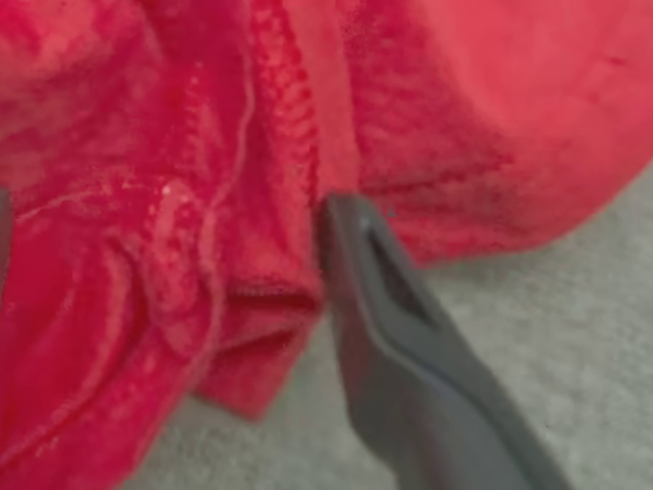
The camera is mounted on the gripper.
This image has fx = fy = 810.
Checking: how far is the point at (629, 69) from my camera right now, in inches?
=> I'd say 5 in.
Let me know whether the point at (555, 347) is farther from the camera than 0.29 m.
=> no
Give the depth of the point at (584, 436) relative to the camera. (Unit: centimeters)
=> About 13 cm.
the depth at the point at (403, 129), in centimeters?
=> Close to 12 cm.
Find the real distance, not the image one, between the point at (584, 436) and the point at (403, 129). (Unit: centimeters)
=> About 5 cm, straight-line.
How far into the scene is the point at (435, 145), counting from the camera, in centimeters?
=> The camera is 12 cm from the point at (435, 145).
